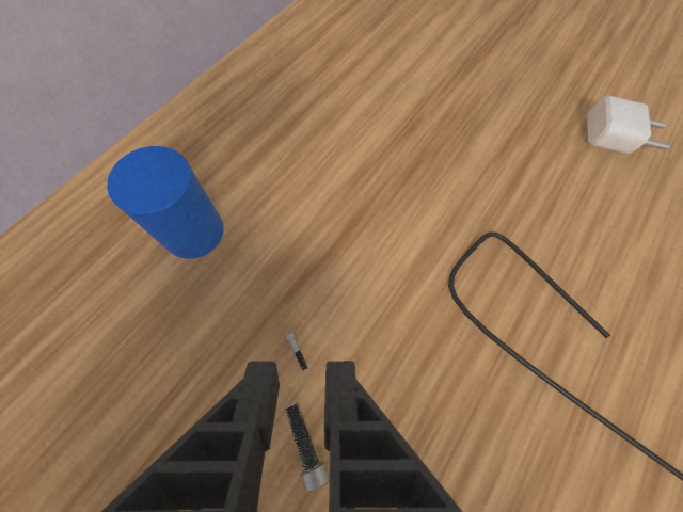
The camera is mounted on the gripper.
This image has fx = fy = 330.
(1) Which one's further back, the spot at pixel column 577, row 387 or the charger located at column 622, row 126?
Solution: the charger located at column 622, row 126
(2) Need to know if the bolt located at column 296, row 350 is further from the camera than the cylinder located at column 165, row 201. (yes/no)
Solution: yes
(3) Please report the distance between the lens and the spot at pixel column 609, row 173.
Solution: approximately 23.0cm
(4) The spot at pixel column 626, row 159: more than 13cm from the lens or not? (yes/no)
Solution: yes
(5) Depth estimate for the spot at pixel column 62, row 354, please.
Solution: approximately 16.9cm
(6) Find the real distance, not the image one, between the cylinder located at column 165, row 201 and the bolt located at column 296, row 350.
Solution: approximately 9.3cm
